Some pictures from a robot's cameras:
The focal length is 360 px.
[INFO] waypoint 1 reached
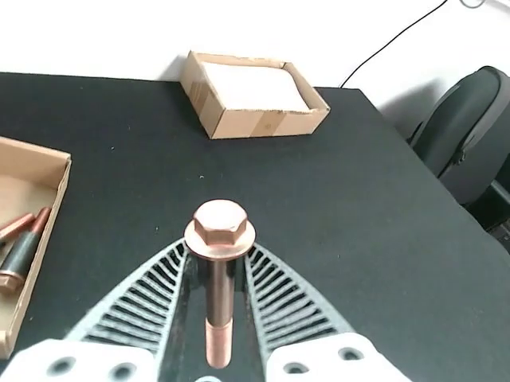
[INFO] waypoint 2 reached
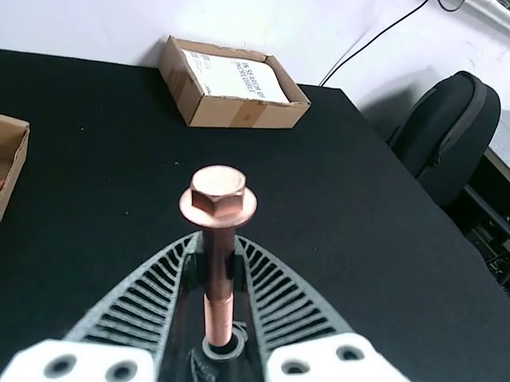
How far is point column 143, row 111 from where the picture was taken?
around 16.0 in
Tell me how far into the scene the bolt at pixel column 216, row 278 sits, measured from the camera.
around 4.5 in
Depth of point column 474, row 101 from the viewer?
around 27.6 in
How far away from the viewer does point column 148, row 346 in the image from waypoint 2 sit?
around 3.0 in
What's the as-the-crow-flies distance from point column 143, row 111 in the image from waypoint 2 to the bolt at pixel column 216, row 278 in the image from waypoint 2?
around 13.1 in
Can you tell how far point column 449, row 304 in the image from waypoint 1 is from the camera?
around 17.8 in
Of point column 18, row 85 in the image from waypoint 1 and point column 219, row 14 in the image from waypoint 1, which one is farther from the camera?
point column 219, row 14 in the image from waypoint 1
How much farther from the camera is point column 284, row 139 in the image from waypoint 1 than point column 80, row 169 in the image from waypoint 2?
7.2 in
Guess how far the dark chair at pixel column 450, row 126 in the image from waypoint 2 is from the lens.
around 28.1 in
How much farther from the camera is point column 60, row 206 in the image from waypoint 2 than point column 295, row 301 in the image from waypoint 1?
7.9 in
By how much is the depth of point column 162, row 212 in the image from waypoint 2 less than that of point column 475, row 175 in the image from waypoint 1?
16.3 in
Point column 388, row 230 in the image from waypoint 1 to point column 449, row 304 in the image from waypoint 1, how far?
around 4.4 in
